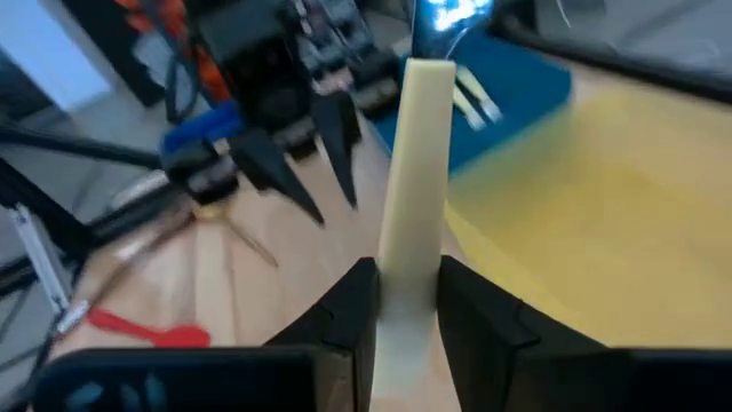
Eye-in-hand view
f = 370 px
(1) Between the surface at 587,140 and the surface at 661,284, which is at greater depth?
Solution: That would be the surface at 587,140.
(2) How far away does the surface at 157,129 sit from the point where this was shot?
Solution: It's 3302 mm away.
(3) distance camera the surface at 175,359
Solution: About 34 mm.
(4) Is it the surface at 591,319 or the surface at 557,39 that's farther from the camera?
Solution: The surface at 557,39 is further away.
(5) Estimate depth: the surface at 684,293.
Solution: Close to 233 mm.
